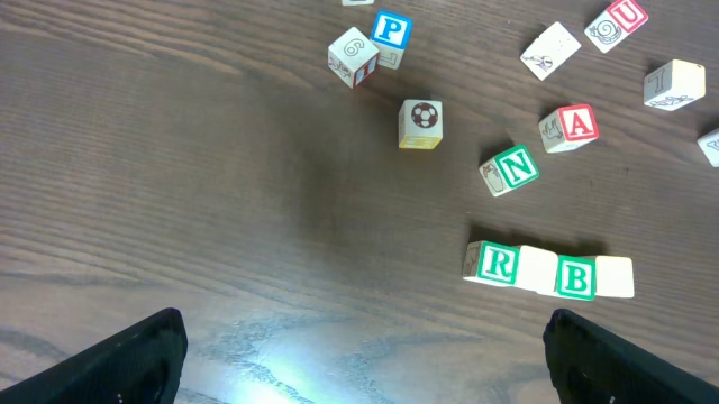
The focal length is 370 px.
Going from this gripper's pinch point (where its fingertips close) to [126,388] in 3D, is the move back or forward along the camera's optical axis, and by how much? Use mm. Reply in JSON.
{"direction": "back", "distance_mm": 18}

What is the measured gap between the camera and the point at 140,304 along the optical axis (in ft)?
0.885

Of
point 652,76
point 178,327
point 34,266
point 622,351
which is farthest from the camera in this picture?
point 652,76

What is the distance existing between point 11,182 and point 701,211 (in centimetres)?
57.5

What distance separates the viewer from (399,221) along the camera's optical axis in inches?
11.72

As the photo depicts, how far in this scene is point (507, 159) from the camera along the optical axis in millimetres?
283

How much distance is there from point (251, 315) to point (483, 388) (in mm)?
187

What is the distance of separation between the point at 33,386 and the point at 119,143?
28.1 cm

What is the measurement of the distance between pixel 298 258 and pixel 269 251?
2.3cm

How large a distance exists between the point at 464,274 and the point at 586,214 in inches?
4.84

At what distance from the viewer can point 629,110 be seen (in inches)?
13.20

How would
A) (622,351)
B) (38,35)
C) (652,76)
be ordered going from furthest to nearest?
(652,76) → (38,35) → (622,351)

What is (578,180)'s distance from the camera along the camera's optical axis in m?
0.318

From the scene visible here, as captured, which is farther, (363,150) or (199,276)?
(363,150)

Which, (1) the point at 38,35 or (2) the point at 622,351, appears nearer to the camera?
(2) the point at 622,351

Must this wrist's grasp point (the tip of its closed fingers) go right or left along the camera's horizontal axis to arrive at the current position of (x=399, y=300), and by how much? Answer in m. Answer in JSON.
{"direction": "right", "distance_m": 0.030}

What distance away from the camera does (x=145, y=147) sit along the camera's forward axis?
0.957 feet

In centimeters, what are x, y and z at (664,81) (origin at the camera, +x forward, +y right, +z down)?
(31.8, 26.7, -10.7)

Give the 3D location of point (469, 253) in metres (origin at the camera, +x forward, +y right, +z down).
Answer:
(0.293, 0.086, 0.041)

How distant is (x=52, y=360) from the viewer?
25.8cm

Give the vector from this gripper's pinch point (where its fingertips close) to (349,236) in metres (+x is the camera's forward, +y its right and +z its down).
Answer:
(0.197, -0.009, -0.007)

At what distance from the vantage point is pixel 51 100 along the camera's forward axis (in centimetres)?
29.3

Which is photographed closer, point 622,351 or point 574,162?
point 622,351

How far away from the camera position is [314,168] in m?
0.300

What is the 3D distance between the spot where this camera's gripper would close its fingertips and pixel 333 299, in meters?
0.193

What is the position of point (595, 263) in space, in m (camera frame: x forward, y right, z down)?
(0.274, 0.177, 0.046)

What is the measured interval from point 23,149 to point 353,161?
0.852ft
